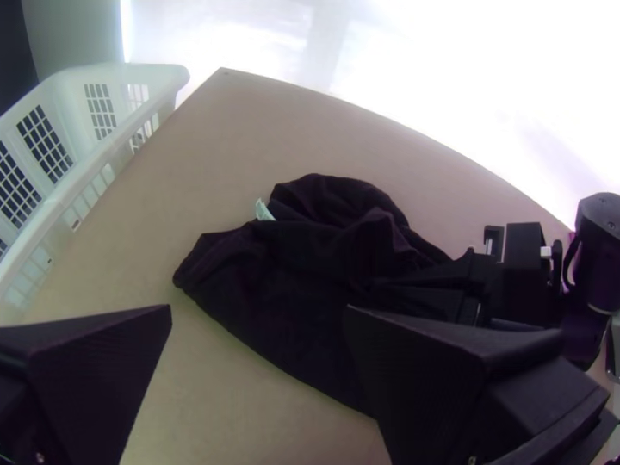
shallower of the basket at (47, 212) and the point at (120, 191): basket at (47, 212)
camera distance the point at (194, 77) minus the point at (308, 277) (centimeters): 43.9
the point at (436, 45) camera range (centimeters): 53.9
the point at (434, 110) camera depth (centimeters): 67.5
point-to-point distance the basket at (47, 212)–the point at (107, 15) (centimeters): 78.0
viewer distance to the point at (107, 15) (centimeters): 55.0
range to the point at (123, 410) (centimeters): 6.0
